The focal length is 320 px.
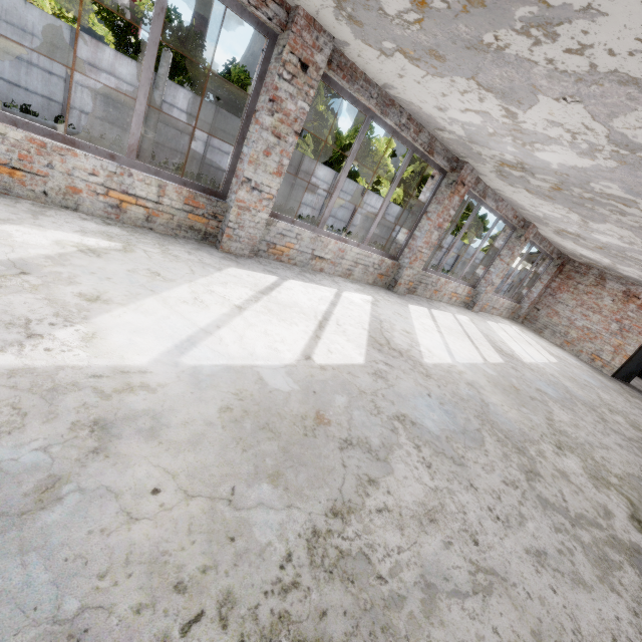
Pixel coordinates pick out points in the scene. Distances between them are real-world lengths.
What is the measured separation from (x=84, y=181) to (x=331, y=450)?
13.7 ft

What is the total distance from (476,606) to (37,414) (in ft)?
8.23

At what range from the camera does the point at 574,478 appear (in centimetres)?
353

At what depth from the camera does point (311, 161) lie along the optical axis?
20.9m

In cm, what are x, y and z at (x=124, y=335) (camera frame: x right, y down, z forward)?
(-146, 11, 239)

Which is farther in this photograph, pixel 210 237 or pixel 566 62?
pixel 210 237

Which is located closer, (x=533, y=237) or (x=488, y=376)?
(x=488, y=376)

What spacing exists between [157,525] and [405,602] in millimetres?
1256

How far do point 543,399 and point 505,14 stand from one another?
548 cm

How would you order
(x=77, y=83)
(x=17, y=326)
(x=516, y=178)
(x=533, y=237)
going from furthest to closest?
1. (x=77, y=83)
2. (x=533, y=237)
3. (x=516, y=178)
4. (x=17, y=326)

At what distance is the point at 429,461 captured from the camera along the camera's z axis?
2666mm

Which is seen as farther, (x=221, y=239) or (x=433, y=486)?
(x=221, y=239)

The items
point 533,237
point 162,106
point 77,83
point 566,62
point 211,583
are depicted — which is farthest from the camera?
point 162,106

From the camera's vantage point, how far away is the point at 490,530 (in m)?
2.28

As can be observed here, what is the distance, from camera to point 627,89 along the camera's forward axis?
258cm

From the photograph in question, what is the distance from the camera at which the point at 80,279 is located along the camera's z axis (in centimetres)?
276

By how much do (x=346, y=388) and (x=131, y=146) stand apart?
391 centimetres

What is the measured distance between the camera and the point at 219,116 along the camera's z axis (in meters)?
16.8

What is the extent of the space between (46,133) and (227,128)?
53.1ft

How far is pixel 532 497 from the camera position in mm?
2871

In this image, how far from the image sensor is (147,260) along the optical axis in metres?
3.64

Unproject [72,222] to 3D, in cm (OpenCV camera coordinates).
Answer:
(-282, -112, 365)

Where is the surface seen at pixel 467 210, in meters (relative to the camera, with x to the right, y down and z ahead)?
(17.93, -13.52, 39.16)
